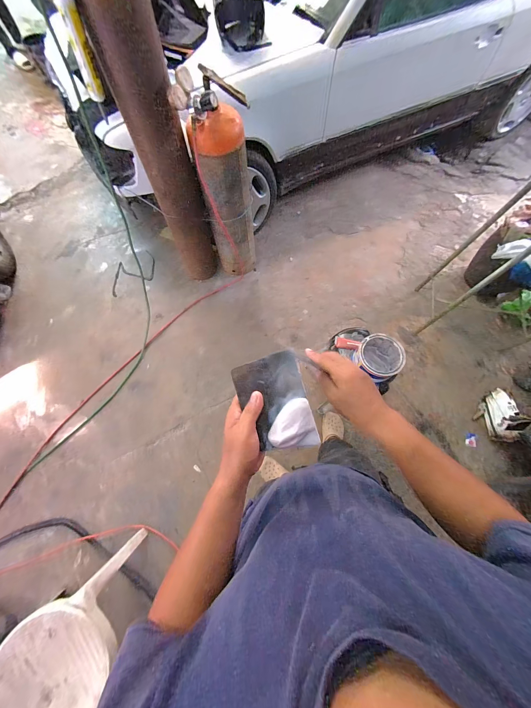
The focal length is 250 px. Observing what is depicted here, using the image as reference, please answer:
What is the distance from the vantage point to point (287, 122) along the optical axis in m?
1.610

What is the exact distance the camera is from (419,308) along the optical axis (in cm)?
157.6

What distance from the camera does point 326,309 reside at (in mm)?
1734

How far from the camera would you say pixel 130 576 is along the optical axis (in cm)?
121.8

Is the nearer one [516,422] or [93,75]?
[93,75]

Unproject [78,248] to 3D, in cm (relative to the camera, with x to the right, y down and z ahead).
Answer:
(-147.4, -82.7, 198.3)

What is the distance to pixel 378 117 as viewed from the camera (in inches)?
66.67

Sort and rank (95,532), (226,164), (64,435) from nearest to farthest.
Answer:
(226,164), (95,532), (64,435)

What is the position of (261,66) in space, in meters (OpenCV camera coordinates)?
(-0.024, -1.605, 1.405)

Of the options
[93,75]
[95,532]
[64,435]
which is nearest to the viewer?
[93,75]

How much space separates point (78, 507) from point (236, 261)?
1671mm

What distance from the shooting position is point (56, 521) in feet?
4.380

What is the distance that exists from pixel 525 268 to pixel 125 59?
6.784ft

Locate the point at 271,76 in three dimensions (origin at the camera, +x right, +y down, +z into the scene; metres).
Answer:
(0.032, -1.590, 1.444)

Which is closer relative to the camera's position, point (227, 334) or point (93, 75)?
point (93, 75)

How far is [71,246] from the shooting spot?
1.989 meters

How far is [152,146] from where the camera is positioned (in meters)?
1.054

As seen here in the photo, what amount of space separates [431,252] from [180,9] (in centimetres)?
196.4

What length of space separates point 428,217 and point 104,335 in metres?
2.579

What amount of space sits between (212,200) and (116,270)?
1.077m

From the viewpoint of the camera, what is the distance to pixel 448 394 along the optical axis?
59.30 inches

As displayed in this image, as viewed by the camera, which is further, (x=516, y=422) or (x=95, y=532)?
(x=95, y=532)

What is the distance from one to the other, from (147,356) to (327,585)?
1.588 metres
